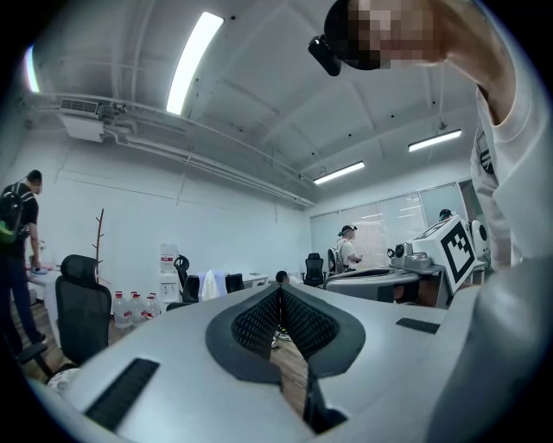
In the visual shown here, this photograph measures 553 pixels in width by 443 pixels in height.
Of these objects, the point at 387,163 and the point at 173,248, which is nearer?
the point at 173,248

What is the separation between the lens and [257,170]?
3.233m

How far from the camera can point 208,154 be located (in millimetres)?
2446

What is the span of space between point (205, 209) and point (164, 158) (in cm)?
130.1

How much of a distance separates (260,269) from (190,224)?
5.955ft

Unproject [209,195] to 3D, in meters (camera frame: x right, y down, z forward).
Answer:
(-1.396, -0.532, 2.472)

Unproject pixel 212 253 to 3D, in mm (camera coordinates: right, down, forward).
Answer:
(-1257, 630, 2312)

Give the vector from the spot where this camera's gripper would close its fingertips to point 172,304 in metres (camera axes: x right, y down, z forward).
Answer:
(-0.519, 0.355, 0.357)

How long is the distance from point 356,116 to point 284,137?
1616mm

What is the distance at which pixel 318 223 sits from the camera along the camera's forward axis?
416.6cm

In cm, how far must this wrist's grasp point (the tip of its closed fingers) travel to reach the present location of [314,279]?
347.9

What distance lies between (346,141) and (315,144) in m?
0.729

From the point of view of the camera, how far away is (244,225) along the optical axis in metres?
2.913

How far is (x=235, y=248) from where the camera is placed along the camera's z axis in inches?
104.64

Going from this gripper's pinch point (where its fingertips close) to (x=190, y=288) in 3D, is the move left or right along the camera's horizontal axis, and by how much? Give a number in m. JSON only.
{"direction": "left", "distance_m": 0.458}

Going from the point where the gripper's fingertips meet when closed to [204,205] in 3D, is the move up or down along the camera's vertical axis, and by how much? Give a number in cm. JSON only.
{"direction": "up", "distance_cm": 36.0}

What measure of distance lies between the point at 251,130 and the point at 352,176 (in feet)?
9.964

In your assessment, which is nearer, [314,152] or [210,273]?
[210,273]

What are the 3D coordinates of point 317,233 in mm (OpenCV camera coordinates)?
(1292, 394, 4136)

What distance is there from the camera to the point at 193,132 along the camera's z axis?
1894 mm

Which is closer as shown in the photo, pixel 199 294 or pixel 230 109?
pixel 199 294

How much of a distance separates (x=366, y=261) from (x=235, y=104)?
455.1 cm

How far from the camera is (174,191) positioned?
2.000 metres

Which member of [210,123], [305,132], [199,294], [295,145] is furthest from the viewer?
[295,145]

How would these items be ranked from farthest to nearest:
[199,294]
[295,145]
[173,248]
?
[295,145]
[173,248]
[199,294]

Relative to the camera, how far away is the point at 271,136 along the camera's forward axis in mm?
2486

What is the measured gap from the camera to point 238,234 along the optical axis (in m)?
2.762
